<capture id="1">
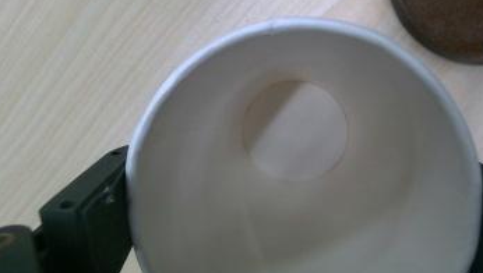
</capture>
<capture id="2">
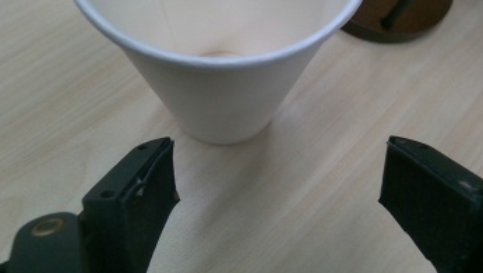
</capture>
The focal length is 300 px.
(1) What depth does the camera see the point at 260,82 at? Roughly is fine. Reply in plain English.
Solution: Roughly 10 centimeters from the viewpoint.
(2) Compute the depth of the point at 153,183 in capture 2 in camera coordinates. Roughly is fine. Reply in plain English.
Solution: About 8 centimeters from the camera.
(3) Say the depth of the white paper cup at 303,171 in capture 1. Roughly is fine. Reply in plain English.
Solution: About 17 centimeters from the camera.
